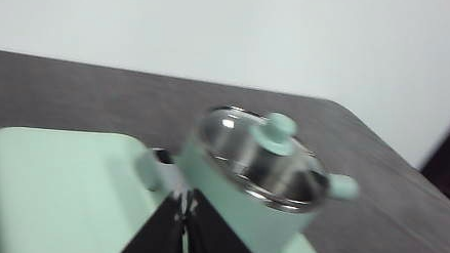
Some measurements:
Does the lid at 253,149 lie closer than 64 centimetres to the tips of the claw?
yes
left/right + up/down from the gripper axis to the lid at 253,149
6.9 centimetres to the right and 14.9 centimetres down
